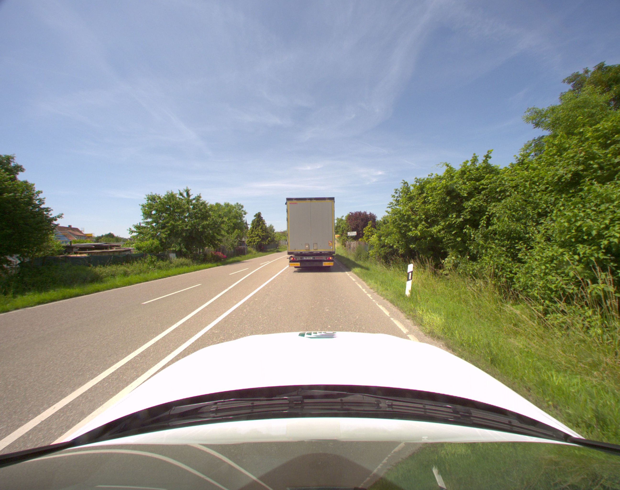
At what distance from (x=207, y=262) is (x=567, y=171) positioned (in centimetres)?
2133

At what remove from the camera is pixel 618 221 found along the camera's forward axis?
3357mm

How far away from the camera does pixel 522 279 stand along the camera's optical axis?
446 cm

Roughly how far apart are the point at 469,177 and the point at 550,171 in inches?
96.6

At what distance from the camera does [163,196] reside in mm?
19497

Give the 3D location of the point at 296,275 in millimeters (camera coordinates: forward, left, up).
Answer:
(11346, 902, -1543)

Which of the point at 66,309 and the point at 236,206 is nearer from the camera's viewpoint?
the point at 66,309

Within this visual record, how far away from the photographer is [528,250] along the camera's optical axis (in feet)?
16.4

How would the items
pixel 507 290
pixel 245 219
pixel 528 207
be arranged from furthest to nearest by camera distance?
pixel 245 219
pixel 528 207
pixel 507 290

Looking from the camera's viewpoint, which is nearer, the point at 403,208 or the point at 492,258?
the point at 492,258

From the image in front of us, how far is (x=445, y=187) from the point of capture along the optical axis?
757 centimetres

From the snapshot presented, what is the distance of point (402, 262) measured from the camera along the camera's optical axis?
11884 mm

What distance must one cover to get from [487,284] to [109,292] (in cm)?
1225

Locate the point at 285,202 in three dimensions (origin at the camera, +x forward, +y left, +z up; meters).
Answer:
(12.20, 1.52, 2.12)

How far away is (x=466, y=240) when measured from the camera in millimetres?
7657

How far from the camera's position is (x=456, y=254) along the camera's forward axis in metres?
7.71

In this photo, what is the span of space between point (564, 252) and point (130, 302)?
9997 mm

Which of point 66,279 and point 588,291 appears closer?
point 588,291

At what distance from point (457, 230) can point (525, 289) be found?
3.16 meters

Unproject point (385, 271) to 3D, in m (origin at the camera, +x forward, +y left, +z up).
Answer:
(11.68, -3.59, -1.39)

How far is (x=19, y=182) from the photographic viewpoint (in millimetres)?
9003

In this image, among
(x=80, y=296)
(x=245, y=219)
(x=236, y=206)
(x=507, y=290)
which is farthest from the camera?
(x=245, y=219)

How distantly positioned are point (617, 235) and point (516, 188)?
3.24 m
